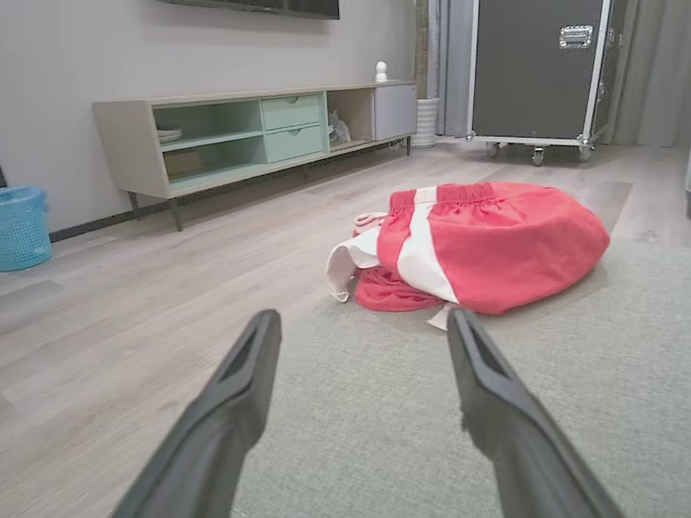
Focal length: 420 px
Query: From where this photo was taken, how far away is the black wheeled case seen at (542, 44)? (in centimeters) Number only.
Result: 236.8
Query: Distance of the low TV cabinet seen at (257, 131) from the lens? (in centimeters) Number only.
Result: 203.6
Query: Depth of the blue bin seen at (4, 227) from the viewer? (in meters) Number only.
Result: 1.427
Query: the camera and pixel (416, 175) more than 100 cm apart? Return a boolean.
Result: true
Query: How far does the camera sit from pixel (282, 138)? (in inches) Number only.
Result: 84.4
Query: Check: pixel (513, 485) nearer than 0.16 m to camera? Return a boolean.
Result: true
